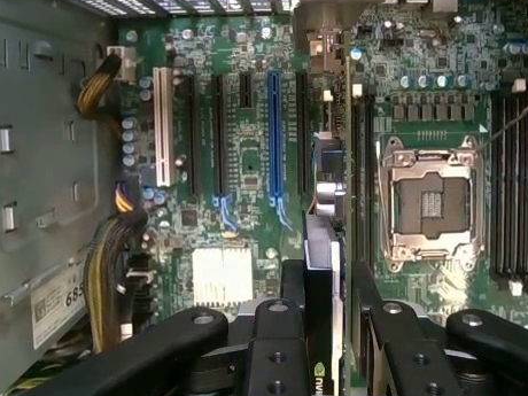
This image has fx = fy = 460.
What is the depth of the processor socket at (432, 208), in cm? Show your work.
Physical size ≈ 8.2 cm
Edges: (431, 150), (433, 259)
Apparent size = √((433 − 431)² + (259 − 150)²) = 109 px
Distance from the camera = focal length × physical size / apparent size = 460 × 8.2 / 109 = 34.6 cm
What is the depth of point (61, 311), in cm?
26.9
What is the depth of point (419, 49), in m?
0.330
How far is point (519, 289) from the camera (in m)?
0.323
